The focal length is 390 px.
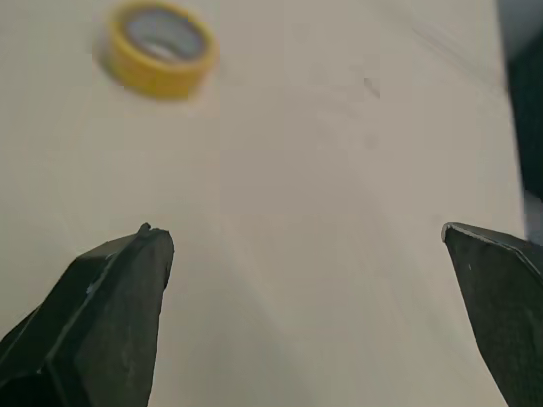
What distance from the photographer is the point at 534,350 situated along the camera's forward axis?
0.215 ft

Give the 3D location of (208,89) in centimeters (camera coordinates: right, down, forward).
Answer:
(-3.2, -5.9, 20.4)

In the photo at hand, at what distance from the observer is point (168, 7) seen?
0.202m

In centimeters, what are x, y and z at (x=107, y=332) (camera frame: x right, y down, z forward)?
(-2.6, 2.0, 6.4)

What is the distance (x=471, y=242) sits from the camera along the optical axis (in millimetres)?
88

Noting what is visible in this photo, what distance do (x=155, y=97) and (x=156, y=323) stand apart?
0.423 feet

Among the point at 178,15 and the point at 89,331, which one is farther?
the point at 178,15

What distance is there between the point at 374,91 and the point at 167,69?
148 millimetres

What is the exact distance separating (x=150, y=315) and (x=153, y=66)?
0.132 meters

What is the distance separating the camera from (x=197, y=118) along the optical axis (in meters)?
0.193

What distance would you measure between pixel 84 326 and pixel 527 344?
73mm

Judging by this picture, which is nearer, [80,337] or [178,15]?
[80,337]

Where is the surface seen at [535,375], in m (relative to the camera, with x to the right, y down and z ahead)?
(0.045, 0.029, 0.065)

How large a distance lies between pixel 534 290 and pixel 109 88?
0.179 m

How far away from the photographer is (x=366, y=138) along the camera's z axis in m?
0.238

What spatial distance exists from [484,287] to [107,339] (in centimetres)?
7.4

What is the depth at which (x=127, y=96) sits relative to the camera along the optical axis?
18.3 cm

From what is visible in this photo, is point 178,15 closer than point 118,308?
No

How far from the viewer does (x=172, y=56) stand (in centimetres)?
19.1

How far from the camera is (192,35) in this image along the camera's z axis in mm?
201

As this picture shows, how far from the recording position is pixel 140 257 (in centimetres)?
8.0
